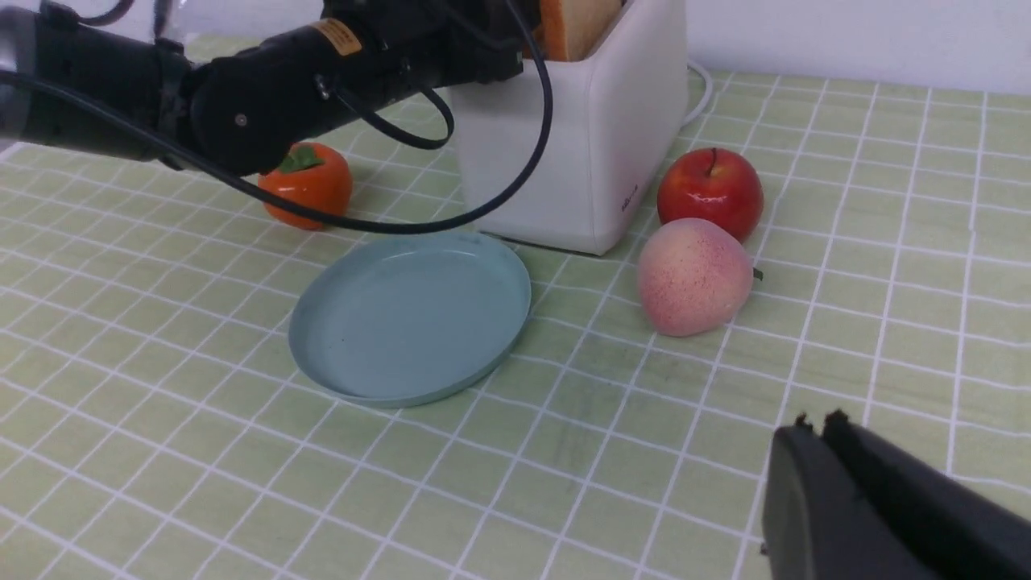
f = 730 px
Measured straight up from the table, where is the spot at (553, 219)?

0.056 m

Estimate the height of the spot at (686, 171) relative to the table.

0.072 m

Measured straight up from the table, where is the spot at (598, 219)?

0.059 m

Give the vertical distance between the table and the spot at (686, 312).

0.036 m

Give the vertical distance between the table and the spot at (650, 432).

0.000 m

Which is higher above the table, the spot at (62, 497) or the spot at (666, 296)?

the spot at (666, 296)

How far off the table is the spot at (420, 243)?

0.017 m

